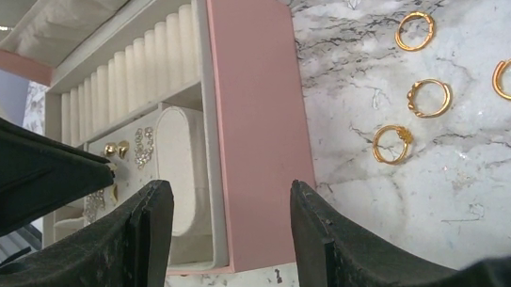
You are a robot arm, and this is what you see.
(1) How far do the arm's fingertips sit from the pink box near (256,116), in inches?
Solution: 3.5
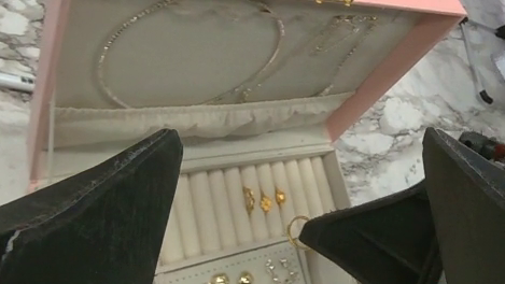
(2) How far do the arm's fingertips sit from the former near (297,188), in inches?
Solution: 9.6
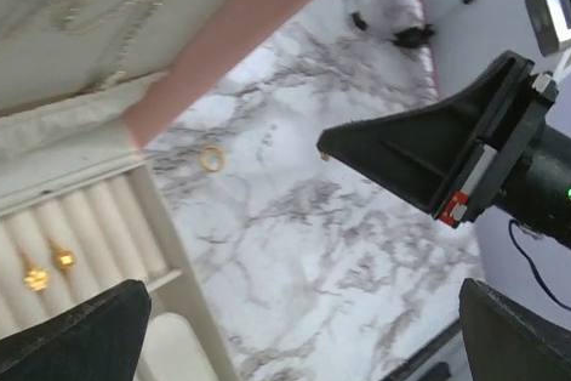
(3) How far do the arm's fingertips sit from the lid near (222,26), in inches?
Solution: 4.6
